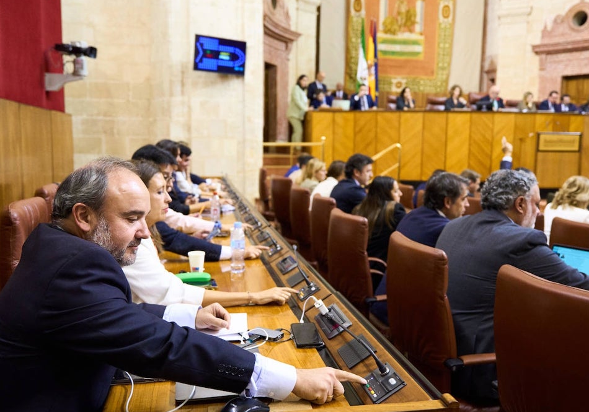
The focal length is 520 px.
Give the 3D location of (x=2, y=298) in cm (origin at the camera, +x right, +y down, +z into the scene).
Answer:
(-65, 21, 116)

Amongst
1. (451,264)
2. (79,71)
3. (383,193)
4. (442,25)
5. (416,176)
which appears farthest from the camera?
(442,25)

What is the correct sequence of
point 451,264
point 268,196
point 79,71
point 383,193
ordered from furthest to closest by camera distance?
point 268,196, point 79,71, point 383,193, point 451,264

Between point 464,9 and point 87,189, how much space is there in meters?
14.0

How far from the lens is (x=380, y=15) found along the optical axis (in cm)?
1311

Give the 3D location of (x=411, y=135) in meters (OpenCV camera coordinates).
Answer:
(2.09, -1.27, 9.29)

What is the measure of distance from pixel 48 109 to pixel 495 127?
23.9 ft

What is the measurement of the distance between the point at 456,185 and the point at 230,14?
5.75 meters

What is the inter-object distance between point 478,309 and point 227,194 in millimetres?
3845

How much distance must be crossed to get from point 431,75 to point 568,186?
10.5 meters

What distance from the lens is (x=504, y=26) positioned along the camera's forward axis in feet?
42.1

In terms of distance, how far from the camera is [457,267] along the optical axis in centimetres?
223

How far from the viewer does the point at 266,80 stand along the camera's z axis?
10.9m

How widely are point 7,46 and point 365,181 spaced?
123 inches

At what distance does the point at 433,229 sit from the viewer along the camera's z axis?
2.83 meters

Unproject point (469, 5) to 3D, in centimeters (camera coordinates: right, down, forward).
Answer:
(448, -516, 1330)

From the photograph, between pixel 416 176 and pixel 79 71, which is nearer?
pixel 79 71

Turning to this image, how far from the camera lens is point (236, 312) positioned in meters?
1.84

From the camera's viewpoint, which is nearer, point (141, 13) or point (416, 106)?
point (141, 13)

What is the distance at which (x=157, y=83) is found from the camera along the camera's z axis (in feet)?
25.1

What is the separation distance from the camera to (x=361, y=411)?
102 centimetres

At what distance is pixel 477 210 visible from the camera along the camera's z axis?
4.37 metres

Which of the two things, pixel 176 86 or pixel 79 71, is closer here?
pixel 79 71
